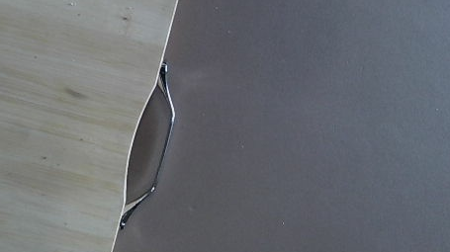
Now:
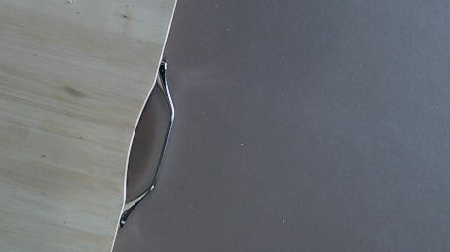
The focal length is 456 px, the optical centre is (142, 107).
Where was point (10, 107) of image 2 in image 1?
[10, 108]
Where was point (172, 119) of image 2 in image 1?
[172, 120]
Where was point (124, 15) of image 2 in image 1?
[124, 17]
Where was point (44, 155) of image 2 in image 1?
[44, 157]
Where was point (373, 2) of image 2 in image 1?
[373, 4]
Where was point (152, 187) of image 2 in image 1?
[153, 188]
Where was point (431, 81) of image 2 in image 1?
[431, 83]
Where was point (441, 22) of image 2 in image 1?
[441, 24]
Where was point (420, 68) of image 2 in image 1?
[420, 70]
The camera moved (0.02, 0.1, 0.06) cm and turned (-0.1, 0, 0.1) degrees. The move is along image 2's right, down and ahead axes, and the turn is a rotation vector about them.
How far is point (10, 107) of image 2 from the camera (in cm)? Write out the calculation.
Match in image 1: (10, 108)
Lens distortion: small
With the camera's turn undone = (10, 108) rotated by (0.1, 0, -0.1) degrees = (10, 107)
Disparity in x = 10 − 10 = 0 px, too small to triangulate
Depth by eye ≈ 29.9 cm
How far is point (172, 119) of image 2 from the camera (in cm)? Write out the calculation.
Match in image 1: (172, 120)
Lens distortion: small
With the camera's turn undone = (172, 120) rotated by (0.1, 0, -0.1) degrees = (172, 119)
Disparity in x = 172 − 172 = 0 px, too small to triangulate
Depth by eye ≈ 31.4 cm
